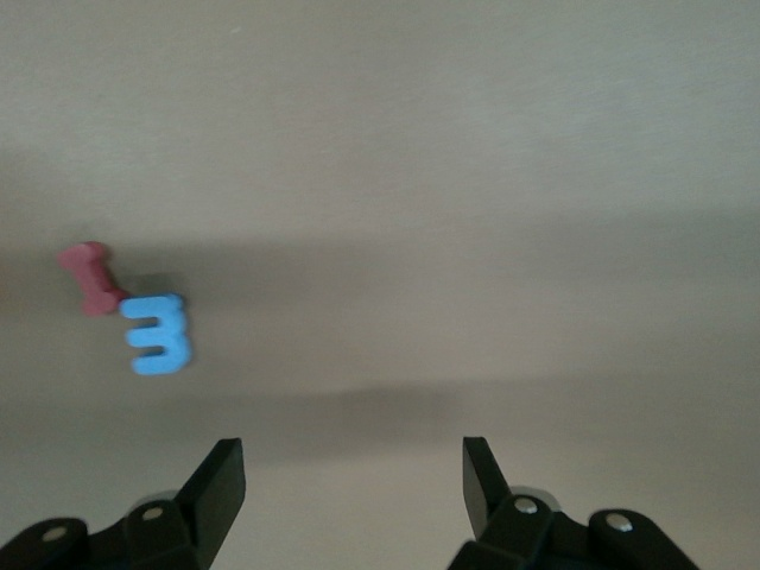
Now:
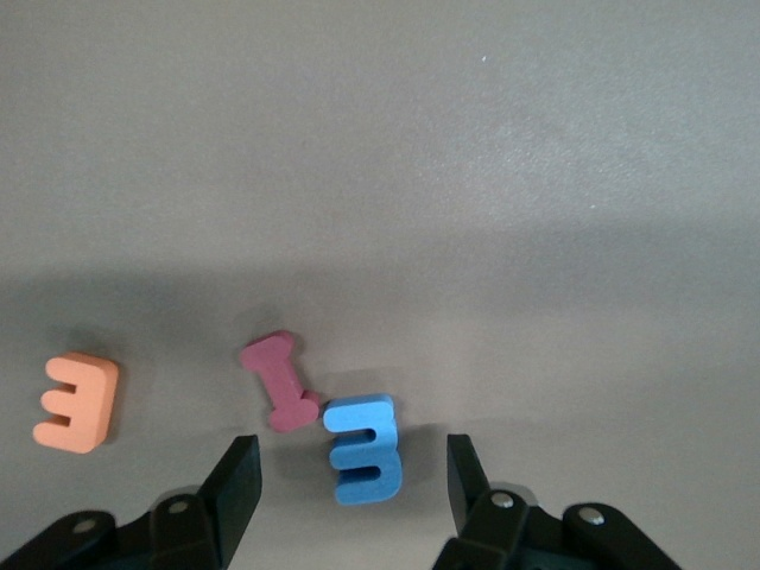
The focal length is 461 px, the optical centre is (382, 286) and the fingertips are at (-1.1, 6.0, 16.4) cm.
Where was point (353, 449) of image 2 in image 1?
[142, 332]
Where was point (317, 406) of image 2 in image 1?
[115, 298]
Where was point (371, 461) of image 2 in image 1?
[158, 342]
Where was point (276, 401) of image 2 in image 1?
[84, 293]
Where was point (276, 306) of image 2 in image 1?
[89, 223]
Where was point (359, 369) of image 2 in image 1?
[154, 274]
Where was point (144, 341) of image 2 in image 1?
out of view
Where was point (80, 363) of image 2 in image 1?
out of view
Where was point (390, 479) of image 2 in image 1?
[173, 356]
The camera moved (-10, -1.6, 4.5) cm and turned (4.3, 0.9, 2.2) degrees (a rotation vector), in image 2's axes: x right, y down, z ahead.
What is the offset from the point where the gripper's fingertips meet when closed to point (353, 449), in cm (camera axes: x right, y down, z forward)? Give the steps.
Same point in image 1: (142, 332)
Lens distortion: small
Without the rotation = (142, 332) rotated by (-4.3, -0.9, -2.2) degrees = (133, 377)
Shift in x = 133 - 353 = -220 px
Pixels from centre = 133 - 382 = -249 px
Depth = (focal length * move right - pixels from centre * move ahead) / shift = (461 * (-10) - (-249) * 4.5) / (-220) = (-4610 - (-1120.5)) / (-220) = -3489.5 / (-220) = 15.9 cm
Right of the camera = (x - centre x) * depth / focal length = (353 - 382) * 15.9 / 461 = -1.0 cm
Down from the camera = (y - centre y) * depth / focal length = (449 - 286) * 15.9 / 461 = 5.6 cm
From the fingertips = (right, down, depth) - fingertips = (-1.0, 5.6, 15.9) - (-1.1, 6.0, 16.4) = (0.1, -0.4, -0.5) cm
Between the fingers? yes
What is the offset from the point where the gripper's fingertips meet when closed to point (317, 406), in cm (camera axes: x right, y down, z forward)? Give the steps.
Same point in image 1: (115, 298)
Lens distortion: small
Without the rotation = (115, 298) rotated by (-4.3, -0.9, -2.2) degrees = (105, 344)
Shift in x = 105 - 317 = -212 px
Pixels from centre = 105 - 382 = -277 px
Depth = (focal length * move right - pixels from centre * move ahead) / shift = (461 * (-10) - (-277) * 4.5) / (-212) = (-4610 - (-1246.5)) / (-212) = -3363.5 / (-212) = 15.9 cm
Right of the camera = (x - centre x) * depth / focal length = (317 - 382) * 15.9 / 461 = -2.2 cm
Down from the camera = (y - centre y) * depth / focal length = (406 - 286) * 15.9 / 461 = 4.1 cm
From the fingertips = (right, down, depth) - fingertips = (-2.2, 4.1, 15.9) - (-1.1, 6.0, 16.4) = (-1.1, -1.9, -0.5) cm
Between the fingers? no
